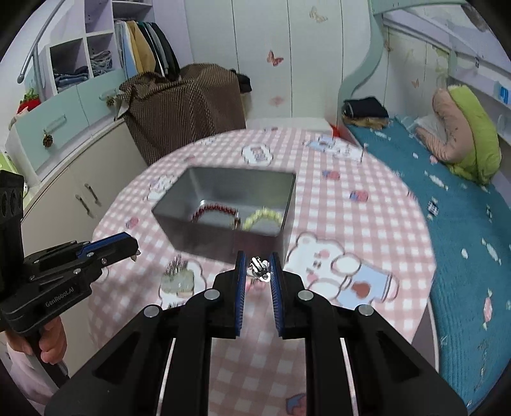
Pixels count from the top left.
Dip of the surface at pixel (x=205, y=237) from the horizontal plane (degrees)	89°
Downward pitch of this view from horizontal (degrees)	43°
